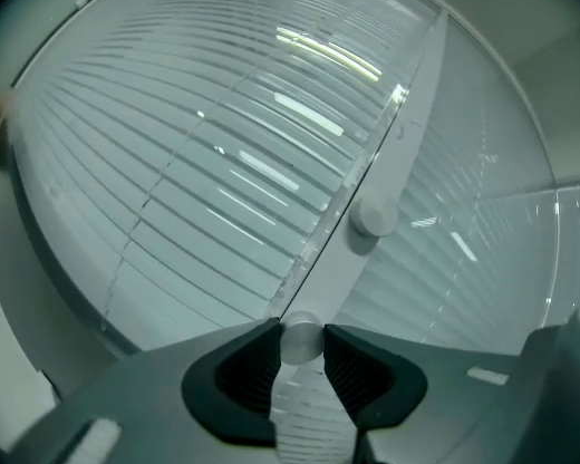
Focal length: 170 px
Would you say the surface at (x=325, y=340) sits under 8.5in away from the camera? Yep
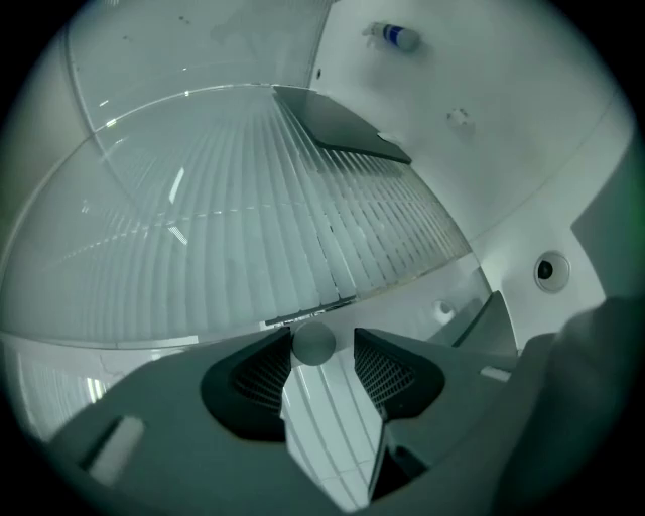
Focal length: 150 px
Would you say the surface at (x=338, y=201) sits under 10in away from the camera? Yep
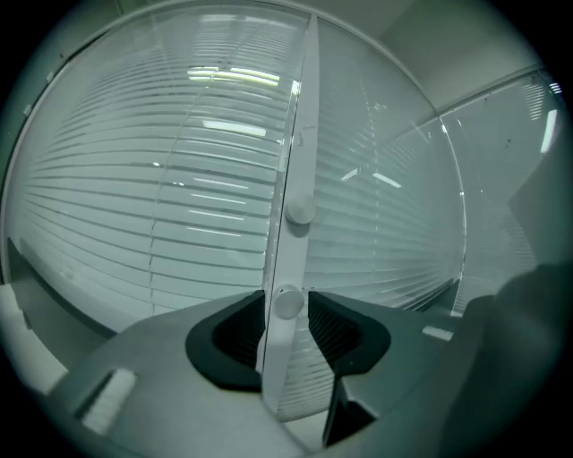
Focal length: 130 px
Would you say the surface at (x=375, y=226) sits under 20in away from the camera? Yep
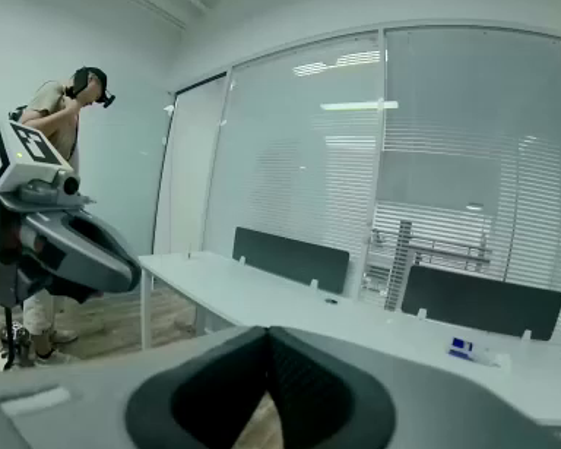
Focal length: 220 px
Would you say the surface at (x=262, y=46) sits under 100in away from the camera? Yep
